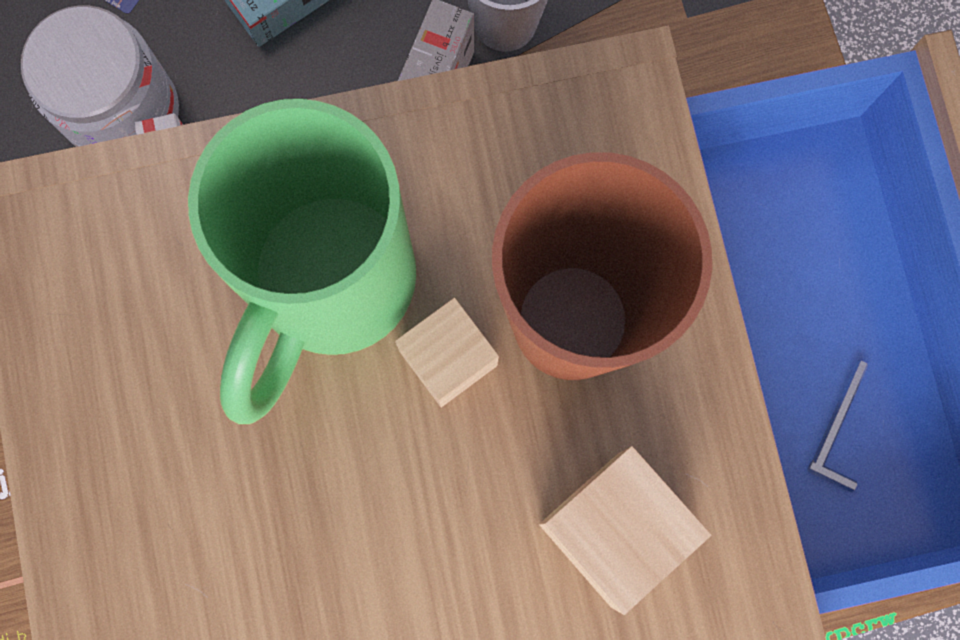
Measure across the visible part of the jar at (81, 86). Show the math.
Real size ≈ 8.1 cm
Edges: (41, 113), (145, 44)
Size in pixels = √((145 - 41)² + (113 - 44)²) = 125 px
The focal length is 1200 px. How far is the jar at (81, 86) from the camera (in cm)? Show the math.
Distance from the camera = focal length · real size / size in pixels = 1200 · 8.1 / 125 = 77.8 cm
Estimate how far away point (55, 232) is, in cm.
48.2
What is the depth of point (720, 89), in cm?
89.0
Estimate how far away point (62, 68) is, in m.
0.782
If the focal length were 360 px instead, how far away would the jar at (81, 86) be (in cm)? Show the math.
Distance from the camera = focal length · real size / size in pixels = 360 · 8.1 / 125 = 23.3 cm
